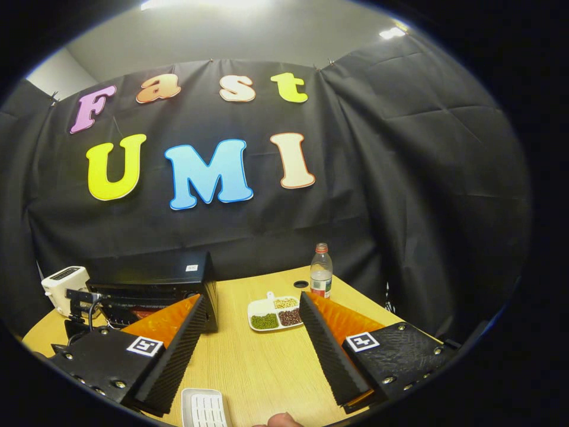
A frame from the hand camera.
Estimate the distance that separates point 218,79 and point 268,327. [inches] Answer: About 45.1in.
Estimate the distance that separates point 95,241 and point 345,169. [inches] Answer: About 47.7in.
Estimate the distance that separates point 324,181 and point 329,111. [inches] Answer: About 18.6in.
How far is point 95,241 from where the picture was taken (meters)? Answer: Roughly 0.498m.
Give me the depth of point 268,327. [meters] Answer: Estimated at 0.382m.
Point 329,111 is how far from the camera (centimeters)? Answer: The camera is 87.8cm from point 329,111.
